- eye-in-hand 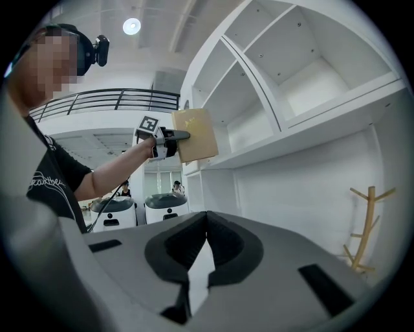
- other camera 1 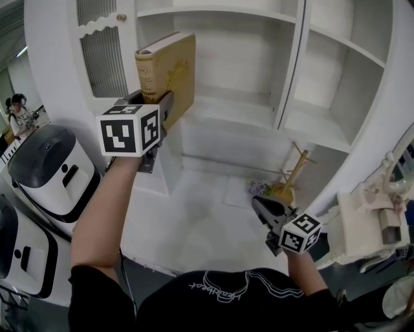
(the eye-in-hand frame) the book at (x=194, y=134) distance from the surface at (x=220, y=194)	35 cm.
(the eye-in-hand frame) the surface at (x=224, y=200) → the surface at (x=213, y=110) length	51 cm.
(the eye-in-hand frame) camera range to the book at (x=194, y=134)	39 cm.
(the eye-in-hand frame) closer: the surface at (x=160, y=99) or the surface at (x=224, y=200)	The surface at (x=224, y=200).
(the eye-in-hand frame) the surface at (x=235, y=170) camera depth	60 cm.
